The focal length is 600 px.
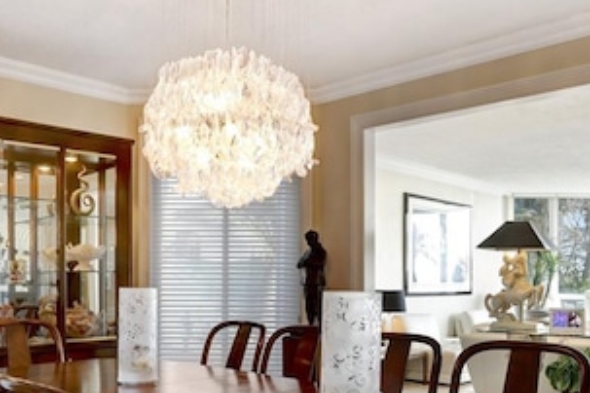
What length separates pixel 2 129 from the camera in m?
3.62

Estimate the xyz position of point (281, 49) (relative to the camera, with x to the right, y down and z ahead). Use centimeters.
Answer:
(-9, -88, 383)

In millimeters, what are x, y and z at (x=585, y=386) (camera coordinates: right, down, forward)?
(897, 593, 1842)

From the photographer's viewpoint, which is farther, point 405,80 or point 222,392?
point 405,80

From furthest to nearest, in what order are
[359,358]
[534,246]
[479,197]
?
1. [479,197]
2. [534,246]
3. [359,358]

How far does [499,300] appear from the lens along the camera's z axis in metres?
5.43

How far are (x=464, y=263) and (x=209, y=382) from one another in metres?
6.89

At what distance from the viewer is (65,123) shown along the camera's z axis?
439 centimetres

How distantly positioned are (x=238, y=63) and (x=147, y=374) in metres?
1.31

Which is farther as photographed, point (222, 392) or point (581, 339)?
point (581, 339)

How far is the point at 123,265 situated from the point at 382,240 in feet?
12.9

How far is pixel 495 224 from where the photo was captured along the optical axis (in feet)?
31.5

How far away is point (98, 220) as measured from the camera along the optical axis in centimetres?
408

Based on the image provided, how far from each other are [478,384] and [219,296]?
2572 millimetres

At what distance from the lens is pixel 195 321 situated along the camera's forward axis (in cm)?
444

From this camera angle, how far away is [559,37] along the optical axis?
353cm

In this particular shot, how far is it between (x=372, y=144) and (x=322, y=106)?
50 cm

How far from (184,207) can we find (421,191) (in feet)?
13.8

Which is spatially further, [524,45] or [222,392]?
[524,45]

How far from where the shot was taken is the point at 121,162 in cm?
415

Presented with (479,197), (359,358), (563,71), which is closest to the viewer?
(359,358)

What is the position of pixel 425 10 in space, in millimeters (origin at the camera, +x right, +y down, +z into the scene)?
(679, -955, 3348)

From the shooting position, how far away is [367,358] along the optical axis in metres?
1.57
